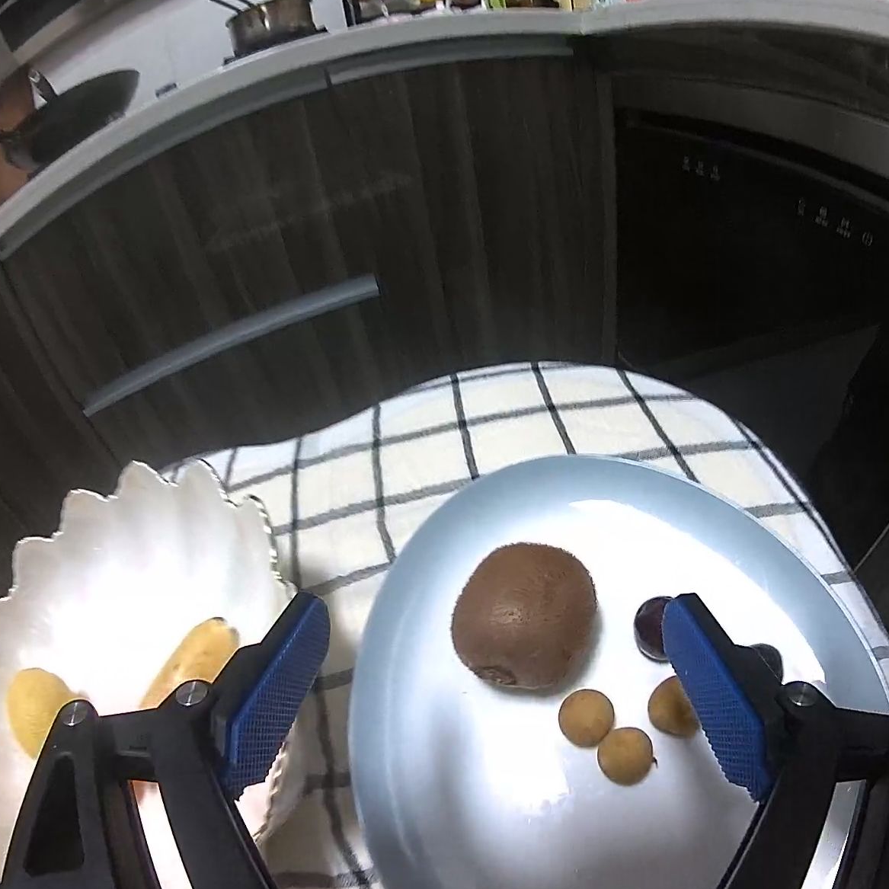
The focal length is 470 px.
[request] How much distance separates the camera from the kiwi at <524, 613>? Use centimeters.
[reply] 17.1 centimeters.
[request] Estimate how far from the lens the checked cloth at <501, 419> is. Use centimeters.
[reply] 32.3 centimeters.
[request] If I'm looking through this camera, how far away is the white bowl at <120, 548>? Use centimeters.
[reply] 24.1 centimeters.
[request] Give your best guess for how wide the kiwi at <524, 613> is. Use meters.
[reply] 0.059 meters.
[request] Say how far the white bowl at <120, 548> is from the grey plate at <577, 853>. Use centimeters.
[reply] 32.2 centimeters.
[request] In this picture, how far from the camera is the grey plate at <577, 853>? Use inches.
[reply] 5.5 inches.
